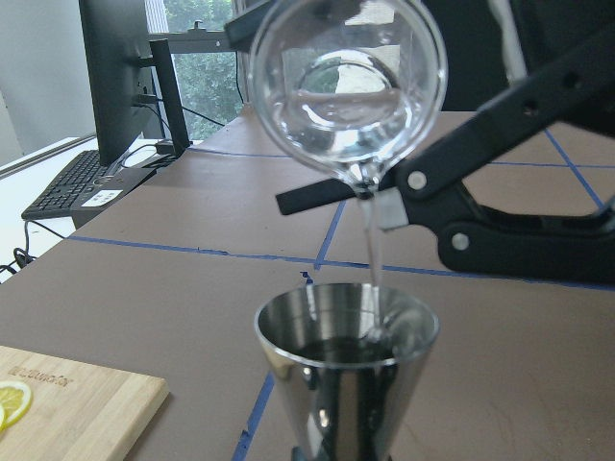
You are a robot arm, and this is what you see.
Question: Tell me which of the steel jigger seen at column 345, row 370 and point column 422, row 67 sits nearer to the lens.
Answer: point column 422, row 67

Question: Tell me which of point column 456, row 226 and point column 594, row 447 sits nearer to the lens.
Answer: point column 456, row 226

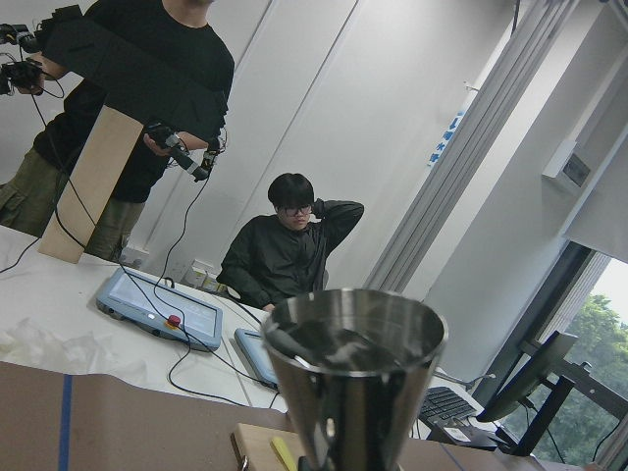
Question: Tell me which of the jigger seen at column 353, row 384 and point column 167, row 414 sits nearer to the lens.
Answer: jigger seen at column 353, row 384

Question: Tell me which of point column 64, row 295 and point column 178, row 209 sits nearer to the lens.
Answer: point column 64, row 295

